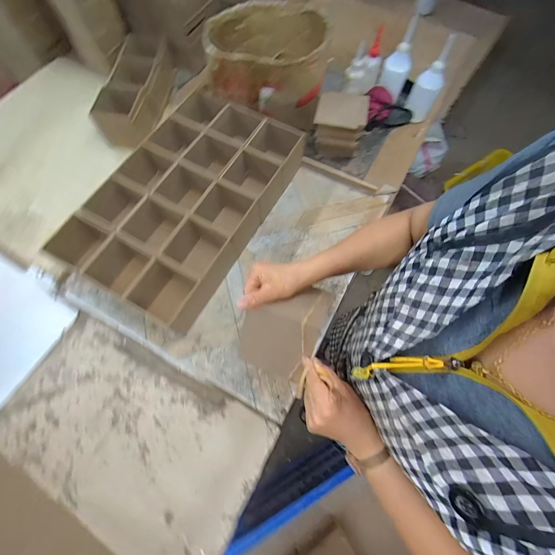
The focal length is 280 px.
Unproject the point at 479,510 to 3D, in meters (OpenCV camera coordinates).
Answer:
(0.137, 0.158, 0.193)

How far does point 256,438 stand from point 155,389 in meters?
0.238

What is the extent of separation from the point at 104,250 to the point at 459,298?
2.070 ft

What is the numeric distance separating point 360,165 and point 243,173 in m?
0.328

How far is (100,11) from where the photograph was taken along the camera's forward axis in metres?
0.720

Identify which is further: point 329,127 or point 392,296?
point 329,127

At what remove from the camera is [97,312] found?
66.2 centimetres

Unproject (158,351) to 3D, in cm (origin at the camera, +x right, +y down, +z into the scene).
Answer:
(-26.4, 16.3, 63.1)

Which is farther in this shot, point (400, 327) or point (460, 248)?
point (400, 327)

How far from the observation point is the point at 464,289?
229mm

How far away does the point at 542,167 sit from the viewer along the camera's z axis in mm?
209

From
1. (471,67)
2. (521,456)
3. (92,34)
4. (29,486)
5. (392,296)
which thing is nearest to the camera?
(521,456)

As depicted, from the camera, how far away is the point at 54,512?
49.1 centimetres

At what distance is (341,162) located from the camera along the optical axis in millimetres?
791

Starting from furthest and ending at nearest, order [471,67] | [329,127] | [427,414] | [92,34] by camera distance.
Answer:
[471,67] > [92,34] > [329,127] > [427,414]

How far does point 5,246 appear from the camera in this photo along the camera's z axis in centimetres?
72.1

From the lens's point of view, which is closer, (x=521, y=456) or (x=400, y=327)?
(x=521, y=456)

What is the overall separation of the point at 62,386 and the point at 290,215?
646 mm

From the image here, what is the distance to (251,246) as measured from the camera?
715 millimetres

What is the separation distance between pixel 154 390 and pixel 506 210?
0.654 metres

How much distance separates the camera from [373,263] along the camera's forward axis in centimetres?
43.3

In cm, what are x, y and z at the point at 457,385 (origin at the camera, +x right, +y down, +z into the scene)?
(14.2, 8.6, 22.5)

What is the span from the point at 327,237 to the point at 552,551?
0.615 metres
